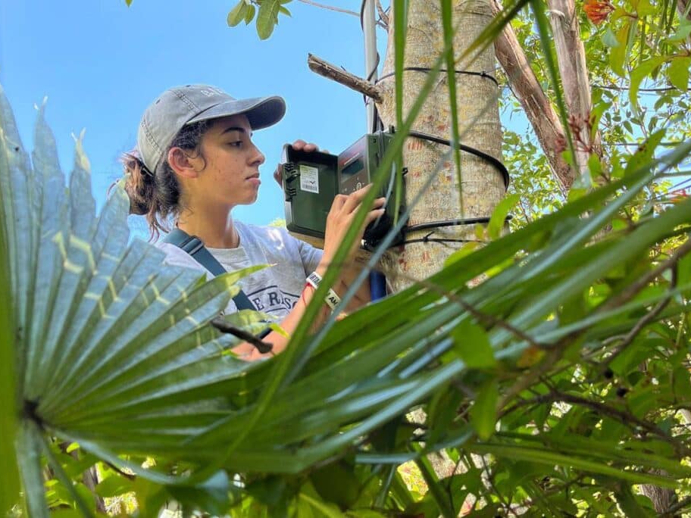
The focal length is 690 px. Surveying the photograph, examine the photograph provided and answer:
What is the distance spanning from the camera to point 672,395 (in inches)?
13.7

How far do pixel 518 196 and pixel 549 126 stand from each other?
1489 millimetres

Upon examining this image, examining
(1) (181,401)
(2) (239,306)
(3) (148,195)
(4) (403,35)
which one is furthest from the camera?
(3) (148,195)

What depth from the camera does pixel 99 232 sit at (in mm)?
376

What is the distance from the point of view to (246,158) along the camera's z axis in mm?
1474

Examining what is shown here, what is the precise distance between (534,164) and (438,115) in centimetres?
246

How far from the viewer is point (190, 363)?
0.30 m

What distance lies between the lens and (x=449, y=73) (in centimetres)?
21

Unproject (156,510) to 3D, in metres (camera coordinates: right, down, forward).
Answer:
(-0.07, 0.09, 0.25)

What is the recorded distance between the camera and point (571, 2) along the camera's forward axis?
1.88 m

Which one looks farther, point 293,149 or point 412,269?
point 293,149

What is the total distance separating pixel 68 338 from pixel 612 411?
0.23 metres

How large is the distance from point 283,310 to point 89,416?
102 cm

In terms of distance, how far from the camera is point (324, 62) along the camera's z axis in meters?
1.15

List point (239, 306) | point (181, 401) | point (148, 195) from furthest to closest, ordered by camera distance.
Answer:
point (148, 195) > point (239, 306) > point (181, 401)

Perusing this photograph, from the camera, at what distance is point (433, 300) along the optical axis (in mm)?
250

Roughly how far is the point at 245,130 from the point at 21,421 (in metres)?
1.30

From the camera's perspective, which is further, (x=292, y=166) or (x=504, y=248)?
(x=292, y=166)

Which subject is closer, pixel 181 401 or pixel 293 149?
pixel 181 401

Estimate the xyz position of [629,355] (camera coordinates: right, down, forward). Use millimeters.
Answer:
(134, 46, 330)

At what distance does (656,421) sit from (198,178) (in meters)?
1.17

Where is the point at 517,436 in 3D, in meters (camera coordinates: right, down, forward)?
(0.07, 0.07, 0.28)

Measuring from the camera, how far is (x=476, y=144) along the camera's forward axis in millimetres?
997
